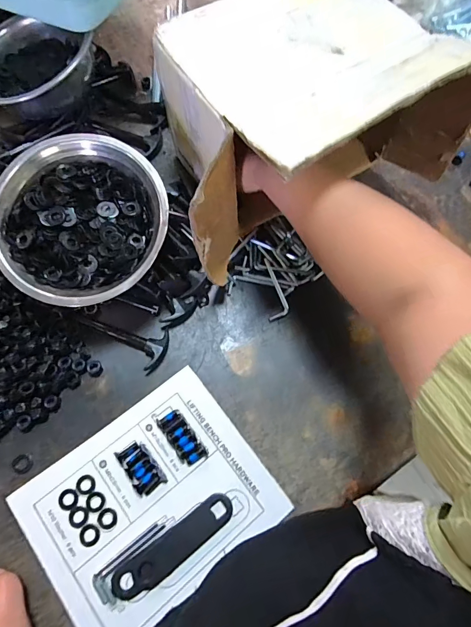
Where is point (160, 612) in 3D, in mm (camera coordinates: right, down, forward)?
(-72, 285, 375)

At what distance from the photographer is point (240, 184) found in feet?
1.402

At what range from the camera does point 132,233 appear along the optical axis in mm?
441

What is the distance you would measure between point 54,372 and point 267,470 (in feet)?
0.850

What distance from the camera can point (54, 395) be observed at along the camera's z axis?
42.9 centimetres

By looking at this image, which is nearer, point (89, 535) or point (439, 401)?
point (439, 401)

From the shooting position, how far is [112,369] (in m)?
0.449

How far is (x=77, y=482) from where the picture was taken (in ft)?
1.338

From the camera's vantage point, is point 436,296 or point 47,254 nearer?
point 436,296

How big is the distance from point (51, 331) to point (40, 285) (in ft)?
0.194

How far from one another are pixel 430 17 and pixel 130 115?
0.512m

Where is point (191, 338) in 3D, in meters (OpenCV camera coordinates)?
(-0.053, 0.030, 0.463)

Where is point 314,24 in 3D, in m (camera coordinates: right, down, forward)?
(0.080, -0.296, 0.380)

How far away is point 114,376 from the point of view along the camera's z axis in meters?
0.447

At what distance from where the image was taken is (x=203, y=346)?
0.461 meters

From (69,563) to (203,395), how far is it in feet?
0.667

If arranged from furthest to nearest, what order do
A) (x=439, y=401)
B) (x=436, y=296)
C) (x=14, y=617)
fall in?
(x=14, y=617) > (x=436, y=296) > (x=439, y=401)

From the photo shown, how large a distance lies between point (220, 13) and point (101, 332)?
0.379 meters

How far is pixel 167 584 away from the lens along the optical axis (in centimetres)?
38.7

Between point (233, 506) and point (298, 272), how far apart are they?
28.3 cm

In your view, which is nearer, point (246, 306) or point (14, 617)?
point (14, 617)

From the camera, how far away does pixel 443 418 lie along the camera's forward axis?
23.5cm

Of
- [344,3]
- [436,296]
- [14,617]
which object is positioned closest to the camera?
[436,296]
